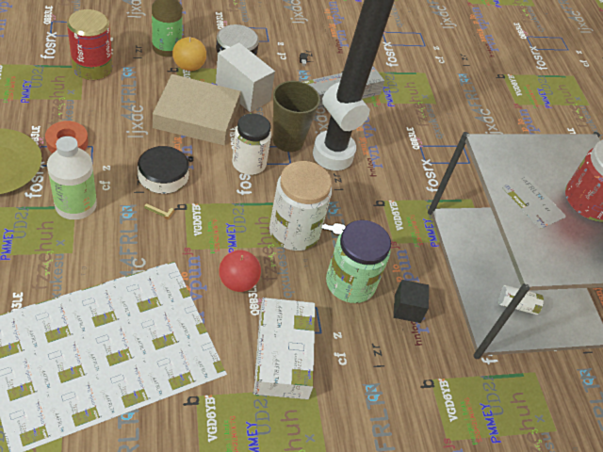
Input: Can you tell how far the jar located at (358, 261) is from the camera?
Output: 105.1 cm
Input: Do you think the box located at (245, 75) or point (70, 154) is closer to the camera?
Output: point (70, 154)
Input: Depth of point (282, 380) from the viewer?
Output: 99.1 cm
Input: What's the depth of point (511, 447) in this frame?
Output: 102.6 cm
Input: Give the depth of point (382, 253) relative to the camera.
Output: 105.6 cm
Input: Estimate how far from the lens point (524, 351) is.
Output: 112.3 cm
